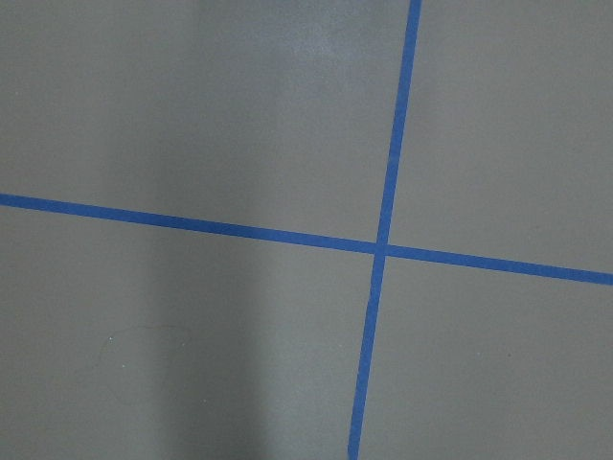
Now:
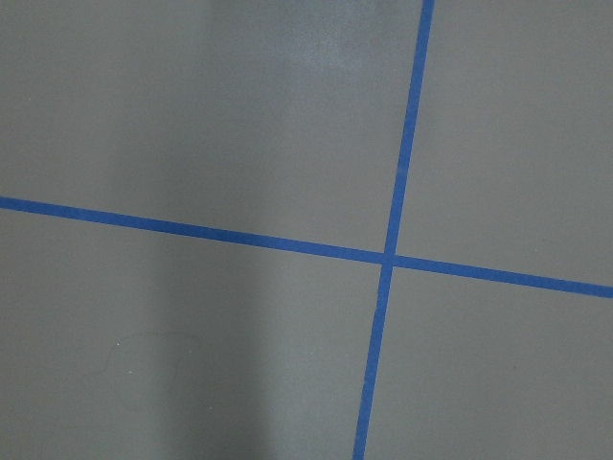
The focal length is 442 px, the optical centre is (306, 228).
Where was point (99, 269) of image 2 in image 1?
[90, 264]
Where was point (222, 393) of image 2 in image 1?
[216, 386]
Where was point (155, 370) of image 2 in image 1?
[149, 364]
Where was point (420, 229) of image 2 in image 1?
[413, 218]
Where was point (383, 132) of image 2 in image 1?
[374, 121]
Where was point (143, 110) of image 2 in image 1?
[131, 103]
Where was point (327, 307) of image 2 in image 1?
[320, 298]
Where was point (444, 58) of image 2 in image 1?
[434, 46]
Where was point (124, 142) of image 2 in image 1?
[112, 135]
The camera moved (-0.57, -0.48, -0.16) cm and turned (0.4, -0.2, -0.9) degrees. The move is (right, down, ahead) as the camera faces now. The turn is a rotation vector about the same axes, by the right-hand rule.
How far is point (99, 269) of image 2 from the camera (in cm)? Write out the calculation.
Same point in image 1: (90, 264)
Lens distortion: small
Corrected for the turn = (90, 264) rotated by (-0.4, 0.2, 0.9) degrees = (91, 264)
Disparity in x = 91 − 99 = -8 px, too small to triangulate
Depth by eye ≈ 36.4 cm
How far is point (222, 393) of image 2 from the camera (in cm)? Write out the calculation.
Same point in image 1: (216, 386)
Lens distortion: small
Corrected for the turn = (216, 386) rotated by (-0.4, 0.2, 0.9) degrees = (215, 388)
Disparity in x = 215 − 222 = -7 px, too small to triangulate
Depth by eye ≈ 37.2 cm
